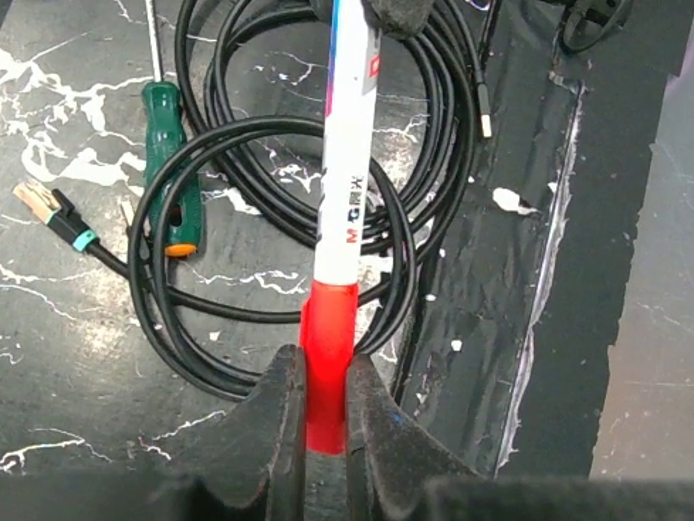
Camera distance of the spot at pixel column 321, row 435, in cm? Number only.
13.8

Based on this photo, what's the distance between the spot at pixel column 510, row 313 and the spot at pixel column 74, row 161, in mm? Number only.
249

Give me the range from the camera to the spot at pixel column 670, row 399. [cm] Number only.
36.6

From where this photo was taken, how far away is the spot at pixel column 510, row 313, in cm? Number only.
35.2

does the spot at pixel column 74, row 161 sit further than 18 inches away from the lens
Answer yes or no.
No.

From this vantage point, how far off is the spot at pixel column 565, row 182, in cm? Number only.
37.1

